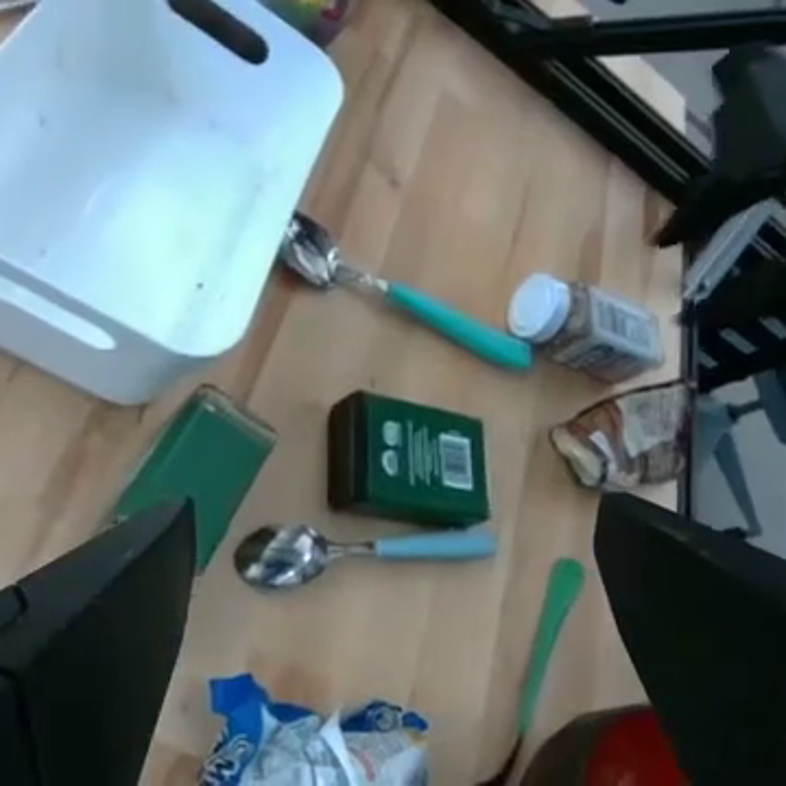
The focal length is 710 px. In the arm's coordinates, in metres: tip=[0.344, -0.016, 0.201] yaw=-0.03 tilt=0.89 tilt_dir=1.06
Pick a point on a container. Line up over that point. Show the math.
Container: pixel (92, 193)
Spot straight below the gripper: (90, 635)
Offset right in the image ≈ -0.027 m
Offset up in the image ≈ 0.207 m
Image right, in the arm's axes = (cos(yaw), sin(yaw)) = (cos(-0.03), sin(-0.03)) = (1.000, -0.030)
Image up, in the arm's axes = (-sin(yaw), cos(yaw)) = (0.030, 1.000)
Move = offset right × image right + offset up × image up = -0.027 × (1.000, -0.030) + 0.207 × (0.030, 1.000) = (-0.021, 0.208) m
Goal = tip + move = (0.344, -0.016) + (-0.021, 0.208) = (0.323, 0.192) m
Distance to move = √((-0.021)² + 0.208²) = 0.209 m
Lined up before the move (within 0.02 m)? 0.209 ≥ 0.02, so no
